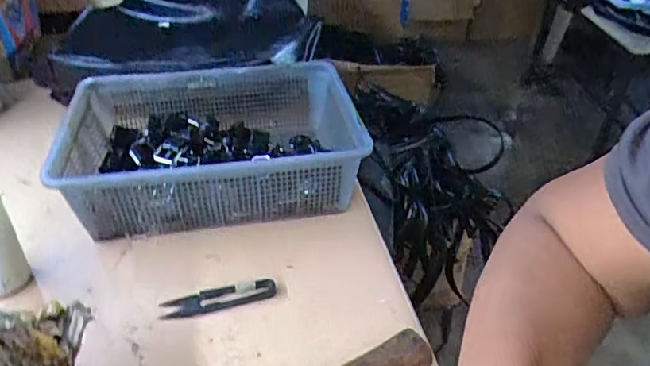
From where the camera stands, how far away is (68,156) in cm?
53.1

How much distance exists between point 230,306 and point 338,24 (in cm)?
211.0

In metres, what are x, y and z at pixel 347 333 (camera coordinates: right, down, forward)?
(0.019, 0.128, 0.454)

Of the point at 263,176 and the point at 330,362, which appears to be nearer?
the point at 330,362

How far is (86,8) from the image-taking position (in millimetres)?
1003

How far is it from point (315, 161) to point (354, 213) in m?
0.097

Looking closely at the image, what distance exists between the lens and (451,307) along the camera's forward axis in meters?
1.429

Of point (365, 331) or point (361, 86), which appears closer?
point (365, 331)

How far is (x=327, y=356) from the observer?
1.414 ft

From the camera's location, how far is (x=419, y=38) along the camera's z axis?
2467 mm

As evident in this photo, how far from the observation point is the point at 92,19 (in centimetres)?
101.7

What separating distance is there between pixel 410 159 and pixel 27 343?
39.97 inches

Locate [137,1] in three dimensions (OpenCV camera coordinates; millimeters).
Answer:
(-332, -322, 947)

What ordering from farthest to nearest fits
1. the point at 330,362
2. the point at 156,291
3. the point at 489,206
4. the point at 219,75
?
1. the point at 489,206
2. the point at 219,75
3. the point at 156,291
4. the point at 330,362

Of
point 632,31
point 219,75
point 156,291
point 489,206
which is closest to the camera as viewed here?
point 156,291

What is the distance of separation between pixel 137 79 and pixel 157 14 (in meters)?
0.330

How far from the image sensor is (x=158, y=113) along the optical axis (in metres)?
0.655

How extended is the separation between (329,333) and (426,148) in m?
0.880

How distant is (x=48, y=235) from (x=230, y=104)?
0.264 meters

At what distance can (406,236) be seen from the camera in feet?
3.633

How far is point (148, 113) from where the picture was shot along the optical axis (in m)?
0.654

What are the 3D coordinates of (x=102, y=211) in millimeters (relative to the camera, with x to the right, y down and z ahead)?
(-210, 27, 505)

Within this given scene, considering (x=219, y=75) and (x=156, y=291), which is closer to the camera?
(x=156, y=291)
